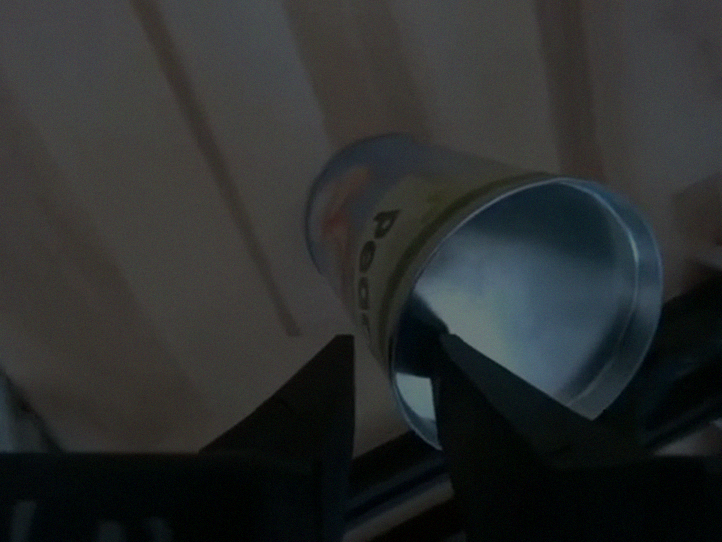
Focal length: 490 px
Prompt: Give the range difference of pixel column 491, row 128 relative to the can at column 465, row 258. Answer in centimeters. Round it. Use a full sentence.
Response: Measured from the camera, pixel column 491, row 128 sits behind the can at column 465, row 258 by 7 centimeters.

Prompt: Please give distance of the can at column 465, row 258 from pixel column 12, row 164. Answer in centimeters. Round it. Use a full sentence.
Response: The distance separating the can at column 465, row 258 and pixel column 12, row 164 is roughly 13 centimeters.

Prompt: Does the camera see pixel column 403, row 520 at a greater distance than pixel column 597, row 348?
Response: Yes.

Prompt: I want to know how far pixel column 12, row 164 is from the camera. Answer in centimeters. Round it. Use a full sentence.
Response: The camera sees pixel column 12, row 164 at a depth of 14 centimeters.

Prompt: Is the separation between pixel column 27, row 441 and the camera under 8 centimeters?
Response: No.

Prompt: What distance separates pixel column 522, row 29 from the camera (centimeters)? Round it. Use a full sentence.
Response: Pixel column 522, row 29 is at a depth of 17 centimeters.

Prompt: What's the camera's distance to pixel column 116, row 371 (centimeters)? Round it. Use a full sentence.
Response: By my estimate, pixel column 116, row 371 is 17 centimeters from the camera.

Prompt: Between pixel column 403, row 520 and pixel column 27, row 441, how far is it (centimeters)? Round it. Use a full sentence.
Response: Between pixel column 27, row 441 and pixel column 403, row 520, the distance is 15 centimeters.

